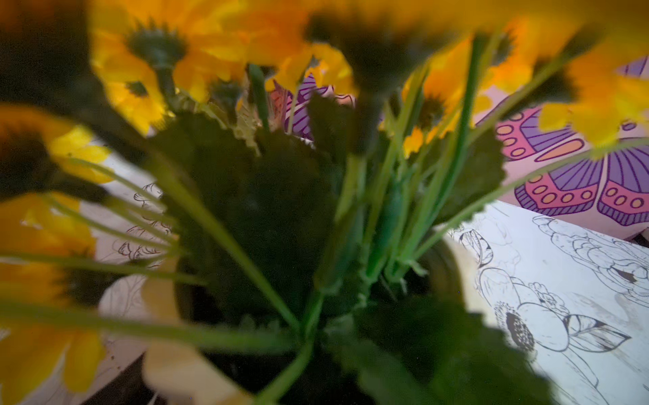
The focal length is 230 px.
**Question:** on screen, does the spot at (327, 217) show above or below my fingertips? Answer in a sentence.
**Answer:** The spot at (327, 217) appears above the fingertips in the image.

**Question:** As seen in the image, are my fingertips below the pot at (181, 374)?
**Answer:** No.

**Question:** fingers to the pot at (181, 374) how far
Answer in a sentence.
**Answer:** The pot at (181, 374) lies roughly 58 mm from the fingertips.

